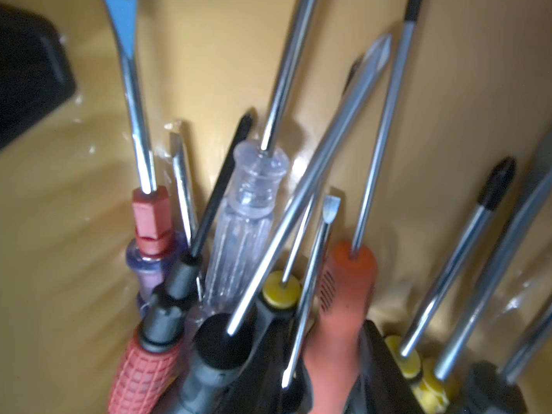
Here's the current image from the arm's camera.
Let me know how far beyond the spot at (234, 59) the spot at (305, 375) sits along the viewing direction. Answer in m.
~0.023 metres

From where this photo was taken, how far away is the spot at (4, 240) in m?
~0.082 metres

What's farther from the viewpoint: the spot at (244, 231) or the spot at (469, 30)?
The spot at (244, 231)

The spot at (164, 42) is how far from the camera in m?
~0.075 metres

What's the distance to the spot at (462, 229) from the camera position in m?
~0.071 metres

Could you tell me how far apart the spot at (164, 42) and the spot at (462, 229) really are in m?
~0.098 metres

